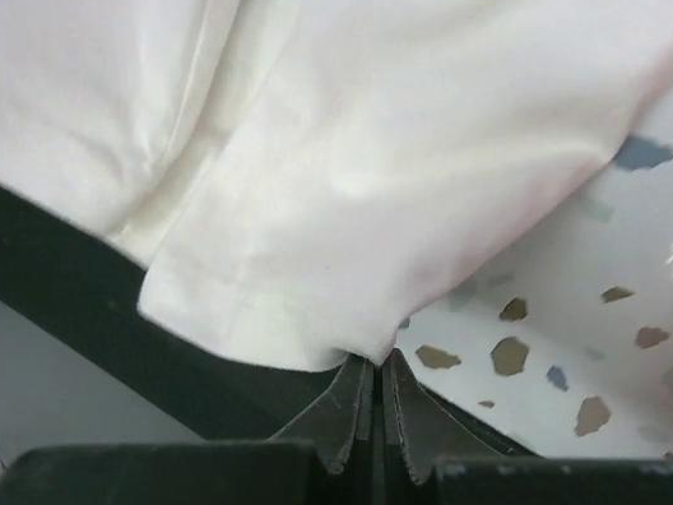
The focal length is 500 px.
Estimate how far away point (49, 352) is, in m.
0.306
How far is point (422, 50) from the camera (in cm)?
15.8
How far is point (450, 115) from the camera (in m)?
0.161
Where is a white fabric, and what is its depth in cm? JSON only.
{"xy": [422, 120], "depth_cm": 16.4}
